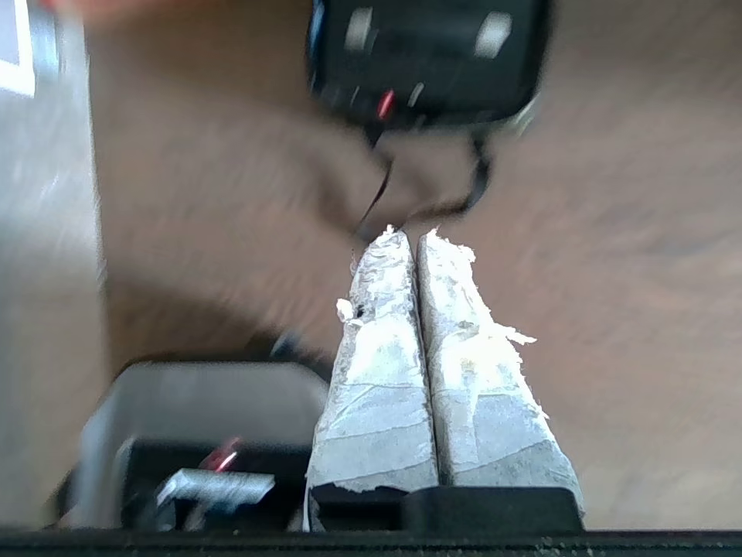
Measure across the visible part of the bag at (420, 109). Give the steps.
Actual size ≈ 25.5 cm
Edge pixels: (329, 109), (533, 109)
Size in pixels = 533 - 329 = 204 px
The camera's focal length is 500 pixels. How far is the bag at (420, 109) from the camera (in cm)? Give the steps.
Depth = focal length × actual size / size in pixels = 500 × 25.5 / 204 = 62.5 cm
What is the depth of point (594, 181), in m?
0.71
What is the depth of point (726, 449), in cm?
70.3
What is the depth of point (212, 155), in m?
0.86
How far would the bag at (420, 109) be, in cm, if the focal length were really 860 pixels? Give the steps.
Depth = focal length × actual size / size in pixels = 860 × 25.5 / 204 = 107.5 cm
